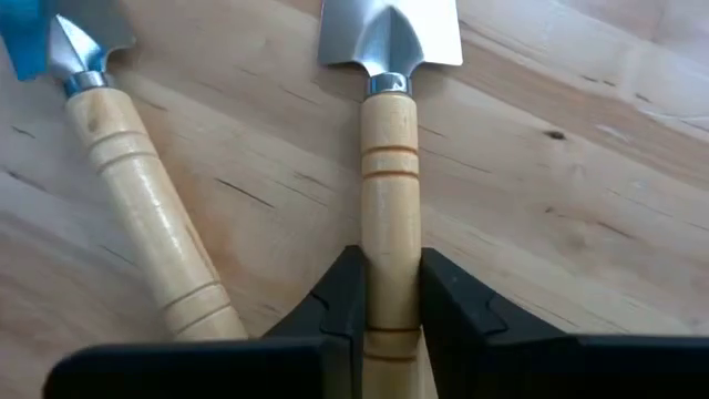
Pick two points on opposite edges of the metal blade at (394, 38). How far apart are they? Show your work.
True size ≈ 4.3 cm
Edge pixels: (320, 38), (460, 38)
Apparent size = 460 - 320 = 140 px
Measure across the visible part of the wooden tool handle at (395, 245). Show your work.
True size ≈ 1.5 cm
Edge pixels: (363, 245), (420, 245)
Apparent size = 420 - 363 = 57 px
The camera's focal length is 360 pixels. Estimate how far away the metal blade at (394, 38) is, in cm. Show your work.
Distance = focal length × true size / apparent size = 360 × 4.3 / 140 = 11.1 cm
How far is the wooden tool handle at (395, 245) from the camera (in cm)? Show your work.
Distance = focal length × true size / apparent size = 360 × 1.5 / 57 = 9.5 cm
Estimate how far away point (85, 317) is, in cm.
10.3
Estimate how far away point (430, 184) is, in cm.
11.5
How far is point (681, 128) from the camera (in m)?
0.12
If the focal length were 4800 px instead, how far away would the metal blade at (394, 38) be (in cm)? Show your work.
Distance = focal length × true size / apparent size = 4800 × 4.3 / 140 = 147.4 cm
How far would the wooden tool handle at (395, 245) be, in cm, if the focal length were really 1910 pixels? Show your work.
Distance = focal length × true size / apparent size = 1910 × 1.5 / 57 = 50.3 cm
